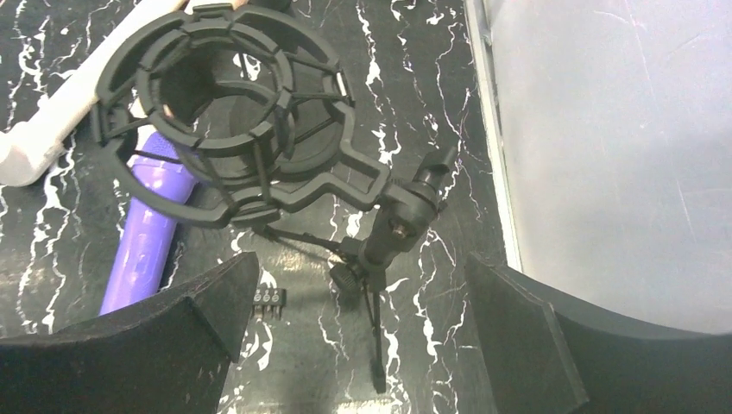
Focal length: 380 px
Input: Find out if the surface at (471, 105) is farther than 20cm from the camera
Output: Yes
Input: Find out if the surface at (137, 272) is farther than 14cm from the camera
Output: Yes
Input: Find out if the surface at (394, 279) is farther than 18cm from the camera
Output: Yes
